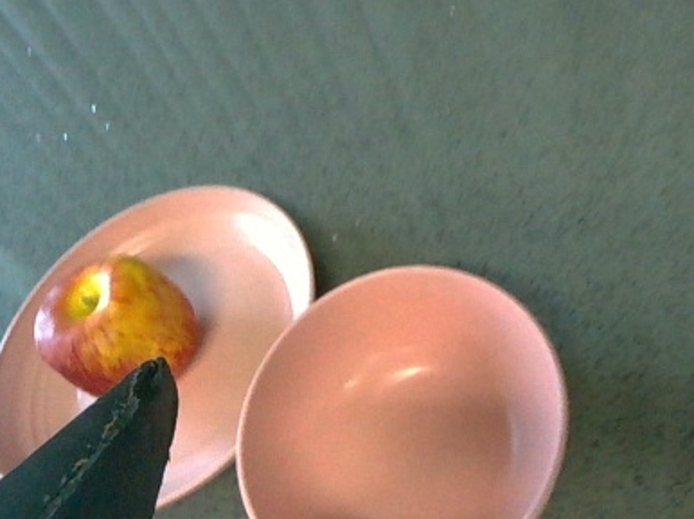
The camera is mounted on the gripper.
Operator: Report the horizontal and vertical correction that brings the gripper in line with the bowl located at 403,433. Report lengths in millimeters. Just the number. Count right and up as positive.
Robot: 0, -184
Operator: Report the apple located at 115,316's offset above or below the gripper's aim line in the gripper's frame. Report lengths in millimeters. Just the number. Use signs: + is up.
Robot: -160
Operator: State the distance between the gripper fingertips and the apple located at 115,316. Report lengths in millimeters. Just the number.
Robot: 305
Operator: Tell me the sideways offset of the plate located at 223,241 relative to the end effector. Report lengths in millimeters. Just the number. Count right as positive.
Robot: -111
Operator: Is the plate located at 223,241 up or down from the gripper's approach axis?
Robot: down
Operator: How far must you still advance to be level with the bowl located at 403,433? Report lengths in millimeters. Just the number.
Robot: 160
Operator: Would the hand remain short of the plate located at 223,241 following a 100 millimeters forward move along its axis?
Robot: Yes.
